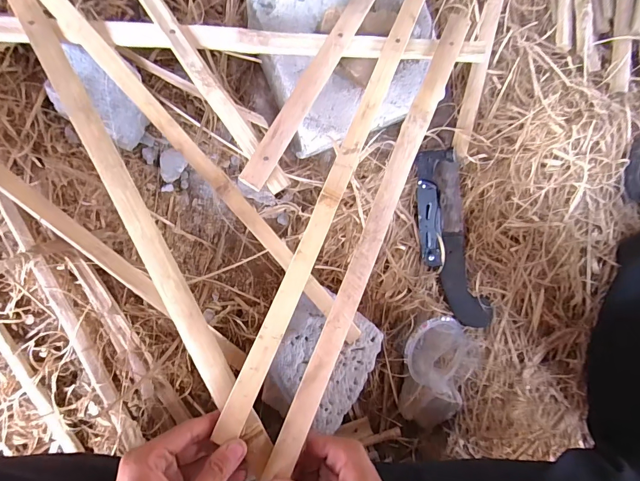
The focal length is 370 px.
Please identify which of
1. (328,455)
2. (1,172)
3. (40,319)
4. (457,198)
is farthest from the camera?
(457,198)

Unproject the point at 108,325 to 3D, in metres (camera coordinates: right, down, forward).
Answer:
(-0.254, 0.102, 0.423)

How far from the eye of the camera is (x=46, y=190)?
40.6 cm

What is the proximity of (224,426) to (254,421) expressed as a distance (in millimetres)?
25

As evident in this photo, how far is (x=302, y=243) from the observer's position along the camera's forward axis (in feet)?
1.12

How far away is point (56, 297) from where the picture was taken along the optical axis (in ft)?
1.33

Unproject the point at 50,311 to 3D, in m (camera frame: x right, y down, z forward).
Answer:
(-0.320, 0.085, 0.416)

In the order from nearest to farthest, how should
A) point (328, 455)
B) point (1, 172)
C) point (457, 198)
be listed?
point (328, 455)
point (1, 172)
point (457, 198)

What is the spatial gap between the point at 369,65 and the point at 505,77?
0.852 ft

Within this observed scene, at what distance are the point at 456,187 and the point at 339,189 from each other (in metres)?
0.25

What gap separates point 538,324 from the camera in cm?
52.6

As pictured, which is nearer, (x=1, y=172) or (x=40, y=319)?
(x=1, y=172)

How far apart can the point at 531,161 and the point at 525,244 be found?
0.383 feet

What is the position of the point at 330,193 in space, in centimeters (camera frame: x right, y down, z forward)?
(0.9, -4.4, 35.2)

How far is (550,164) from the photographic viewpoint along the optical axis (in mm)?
532

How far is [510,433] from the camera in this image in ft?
1.77

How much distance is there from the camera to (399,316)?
54.1 cm

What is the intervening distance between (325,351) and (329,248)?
0.20 meters

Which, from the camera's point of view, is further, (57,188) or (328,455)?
(57,188)

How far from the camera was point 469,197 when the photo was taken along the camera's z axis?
1.762 ft

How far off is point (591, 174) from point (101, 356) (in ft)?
2.27

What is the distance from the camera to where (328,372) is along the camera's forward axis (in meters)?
0.33

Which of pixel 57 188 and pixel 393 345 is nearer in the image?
pixel 57 188
